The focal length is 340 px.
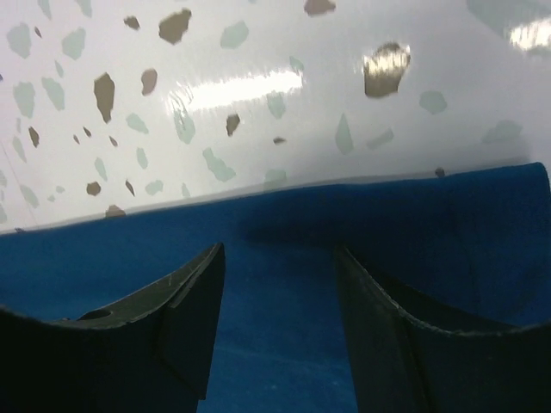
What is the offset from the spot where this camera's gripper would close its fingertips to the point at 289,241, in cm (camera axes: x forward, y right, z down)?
(0.7, 0.5, -0.4)

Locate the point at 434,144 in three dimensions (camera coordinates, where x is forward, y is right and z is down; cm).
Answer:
(12.0, 5.4, -2.4)

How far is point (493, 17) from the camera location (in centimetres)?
10.1

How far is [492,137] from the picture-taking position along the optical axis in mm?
112

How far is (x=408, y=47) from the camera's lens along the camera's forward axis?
0.369ft

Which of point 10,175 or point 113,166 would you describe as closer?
point 113,166

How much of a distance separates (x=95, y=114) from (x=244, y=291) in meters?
0.124

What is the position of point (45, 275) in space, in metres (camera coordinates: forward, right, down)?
(0.254, -0.180, 0.048)

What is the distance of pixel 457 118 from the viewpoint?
114 millimetres

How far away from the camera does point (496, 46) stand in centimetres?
10.3

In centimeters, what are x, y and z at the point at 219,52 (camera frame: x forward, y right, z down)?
(14.0, -2.6, -6.6)

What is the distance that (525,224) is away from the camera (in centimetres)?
11.3

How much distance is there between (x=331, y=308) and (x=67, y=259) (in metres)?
0.189

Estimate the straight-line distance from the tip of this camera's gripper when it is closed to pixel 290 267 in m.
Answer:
0.016

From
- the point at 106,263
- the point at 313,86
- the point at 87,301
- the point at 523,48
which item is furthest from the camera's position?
the point at 87,301

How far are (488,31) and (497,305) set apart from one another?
0.096m

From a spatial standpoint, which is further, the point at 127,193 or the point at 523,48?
the point at 127,193

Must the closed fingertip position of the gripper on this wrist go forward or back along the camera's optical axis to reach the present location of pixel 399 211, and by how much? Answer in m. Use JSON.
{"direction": "back", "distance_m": 0.019}

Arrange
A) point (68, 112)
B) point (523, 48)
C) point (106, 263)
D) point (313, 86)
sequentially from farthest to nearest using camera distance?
point (106, 263) → point (68, 112) → point (313, 86) → point (523, 48)

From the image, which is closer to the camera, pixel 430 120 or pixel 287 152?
pixel 430 120

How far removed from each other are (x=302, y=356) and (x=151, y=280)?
0.099 meters

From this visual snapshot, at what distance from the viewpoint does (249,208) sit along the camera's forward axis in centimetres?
16.0

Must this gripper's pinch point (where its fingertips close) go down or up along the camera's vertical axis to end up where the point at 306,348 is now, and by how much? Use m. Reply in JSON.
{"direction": "down", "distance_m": 0.053}

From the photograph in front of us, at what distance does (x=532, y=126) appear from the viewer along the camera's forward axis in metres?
0.107

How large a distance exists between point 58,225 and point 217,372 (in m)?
0.150

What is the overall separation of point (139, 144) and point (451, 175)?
14.9cm

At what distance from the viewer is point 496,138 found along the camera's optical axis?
0.112 m
